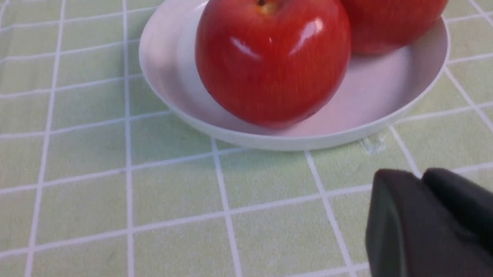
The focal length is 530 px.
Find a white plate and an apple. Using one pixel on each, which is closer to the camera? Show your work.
White plate: at (381, 87), depth ≈ 31.0 cm
Apple: at (272, 54), depth ≈ 24.4 cm
Comparison: 24.4 < 31.0
Answer: apple
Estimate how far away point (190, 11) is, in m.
0.38
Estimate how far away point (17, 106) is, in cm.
33.9
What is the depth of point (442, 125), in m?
0.29
